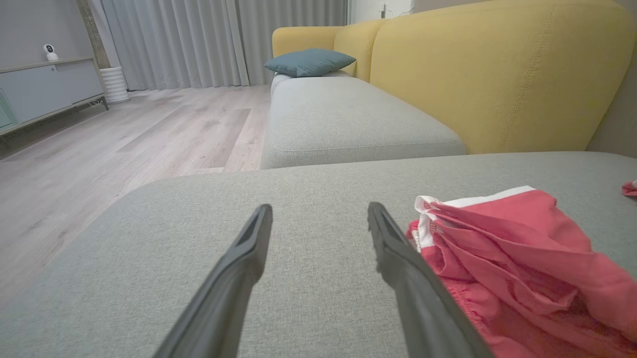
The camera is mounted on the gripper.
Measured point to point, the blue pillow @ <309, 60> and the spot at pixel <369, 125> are 113.9 cm apart.
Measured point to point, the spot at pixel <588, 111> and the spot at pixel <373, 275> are 75.5 cm apart.
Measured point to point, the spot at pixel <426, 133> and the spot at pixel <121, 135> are 205.2 cm apart.
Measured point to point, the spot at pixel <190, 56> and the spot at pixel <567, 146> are 386.8 cm apart.
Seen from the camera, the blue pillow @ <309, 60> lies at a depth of 157.7 cm.
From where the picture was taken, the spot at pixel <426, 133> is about 65.7 cm away.
